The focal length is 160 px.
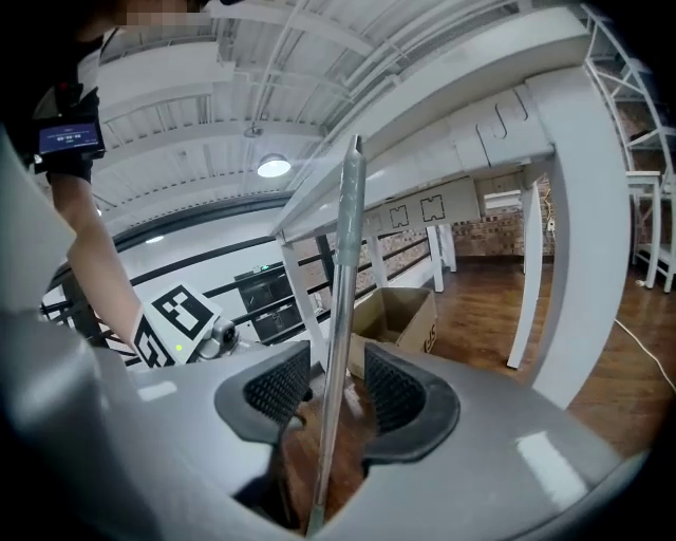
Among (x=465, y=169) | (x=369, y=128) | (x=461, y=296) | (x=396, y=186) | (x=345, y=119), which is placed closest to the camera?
(x=465, y=169)

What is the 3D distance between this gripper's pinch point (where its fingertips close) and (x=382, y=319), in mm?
911

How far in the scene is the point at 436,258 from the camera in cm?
116.4

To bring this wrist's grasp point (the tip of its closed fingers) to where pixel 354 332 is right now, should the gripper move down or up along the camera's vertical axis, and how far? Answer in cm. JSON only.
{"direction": "down", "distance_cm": 28.5}

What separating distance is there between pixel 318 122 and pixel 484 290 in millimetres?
3710

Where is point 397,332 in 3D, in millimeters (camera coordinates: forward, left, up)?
(915, -367, -409)

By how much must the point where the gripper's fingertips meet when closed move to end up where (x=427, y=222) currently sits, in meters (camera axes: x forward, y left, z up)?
(0.359, -0.292, 0.194)

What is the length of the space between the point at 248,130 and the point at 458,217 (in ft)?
9.925

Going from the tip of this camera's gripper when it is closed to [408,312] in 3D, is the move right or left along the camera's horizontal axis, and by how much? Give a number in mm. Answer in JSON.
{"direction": "right", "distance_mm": 400}

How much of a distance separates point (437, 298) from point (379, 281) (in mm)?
603

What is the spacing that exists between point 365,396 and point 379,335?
400mm

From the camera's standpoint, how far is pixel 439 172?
0.376 feet

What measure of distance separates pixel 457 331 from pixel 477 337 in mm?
119

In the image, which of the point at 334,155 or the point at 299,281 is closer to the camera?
the point at 334,155

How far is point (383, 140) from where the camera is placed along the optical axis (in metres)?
0.125

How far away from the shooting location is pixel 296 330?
900 millimetres

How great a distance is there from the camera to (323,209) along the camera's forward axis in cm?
27.8

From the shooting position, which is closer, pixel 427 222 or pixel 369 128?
pixel 369 128

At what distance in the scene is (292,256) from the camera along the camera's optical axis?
25.57 inches

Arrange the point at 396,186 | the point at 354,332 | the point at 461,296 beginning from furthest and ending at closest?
1. the point at 461,296
2. the point at 354,332
3. the point at 396,186

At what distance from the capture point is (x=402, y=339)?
1.559 ft

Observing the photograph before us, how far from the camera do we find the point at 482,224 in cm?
132.2

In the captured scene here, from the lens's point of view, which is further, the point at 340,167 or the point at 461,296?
the point at 461,296

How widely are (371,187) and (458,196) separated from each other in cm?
34.9

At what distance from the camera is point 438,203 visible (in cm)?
41.3

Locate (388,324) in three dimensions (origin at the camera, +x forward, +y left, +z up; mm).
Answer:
(951, -314, -371)

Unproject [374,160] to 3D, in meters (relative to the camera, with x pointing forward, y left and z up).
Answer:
(0.154, -0.039, 0.116)
